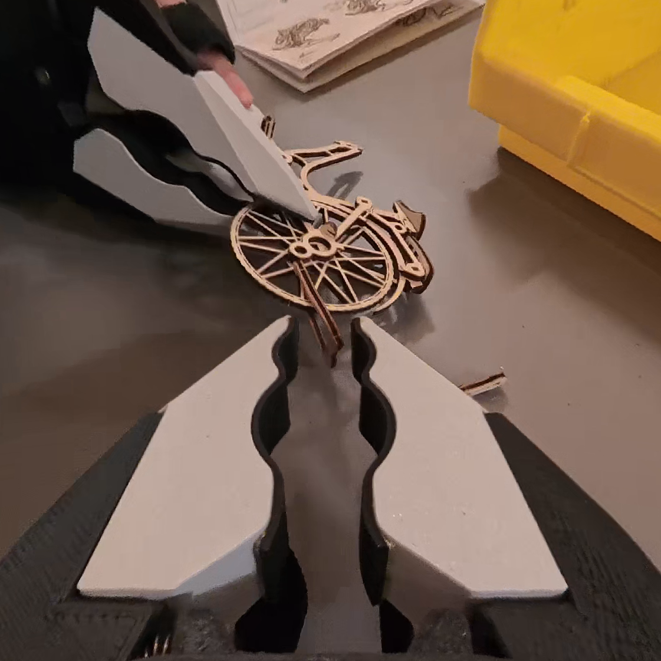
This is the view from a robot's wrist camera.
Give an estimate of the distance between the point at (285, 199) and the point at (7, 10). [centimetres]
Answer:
about 11.9 centimetres
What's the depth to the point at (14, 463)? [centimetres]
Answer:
about 17.8 centimetres
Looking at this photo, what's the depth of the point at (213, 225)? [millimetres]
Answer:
about 201 millimetres
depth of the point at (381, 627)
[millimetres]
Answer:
about 136 millimetres
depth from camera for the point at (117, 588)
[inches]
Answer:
about 2.4 inches
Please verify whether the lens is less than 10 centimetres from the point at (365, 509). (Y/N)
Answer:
Y
